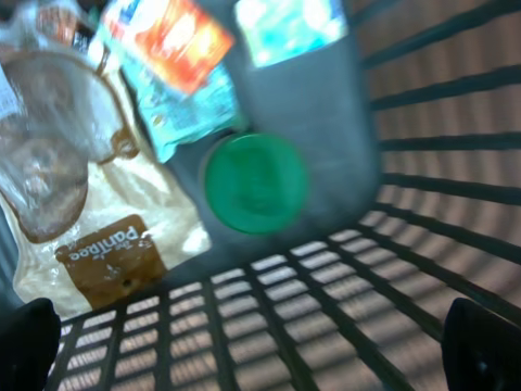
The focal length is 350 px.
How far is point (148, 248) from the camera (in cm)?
29.0
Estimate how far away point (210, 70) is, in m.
0.244
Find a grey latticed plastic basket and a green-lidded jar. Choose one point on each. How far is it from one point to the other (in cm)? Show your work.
Grey latticed plastic basket: pixel (424, 112), depth ≈ 25.0 cm
Green-lidded jar: pixel (254, 174), depth ≈ 23.3 cm
Offset across the image ≈ 13.1 cm
Depth offset = 25.0 - 23.3 = 1.7 cm
Total distance = √(offset across the image² + depth offset²) = √(13.1² + 1.7²) = 13.2 cm
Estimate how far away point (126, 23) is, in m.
0.231
